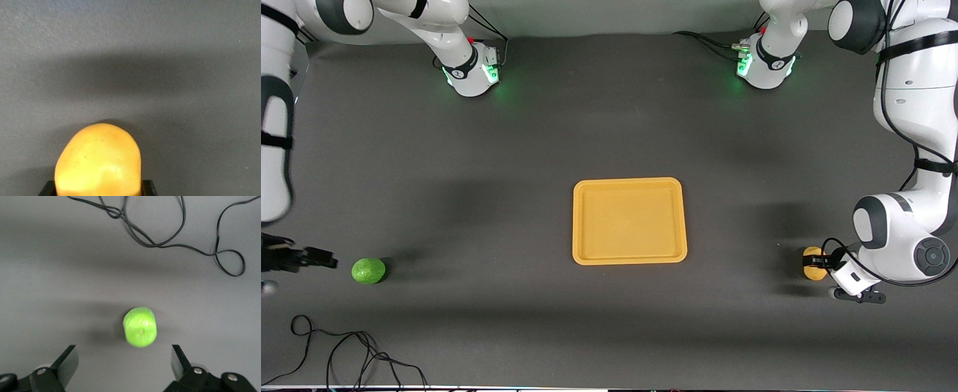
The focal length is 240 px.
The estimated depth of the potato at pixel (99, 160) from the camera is 5.1 in.
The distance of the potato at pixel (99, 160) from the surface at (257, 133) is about 5.0 in.
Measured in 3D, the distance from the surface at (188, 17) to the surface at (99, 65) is 2.6 in.
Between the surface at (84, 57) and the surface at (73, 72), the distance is 0.5 in.
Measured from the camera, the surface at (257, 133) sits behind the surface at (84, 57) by 1.2 in.
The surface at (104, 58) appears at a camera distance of 6.2 in.
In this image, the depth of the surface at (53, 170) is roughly 6.6 in.
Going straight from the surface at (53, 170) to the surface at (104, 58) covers 3.5 in.
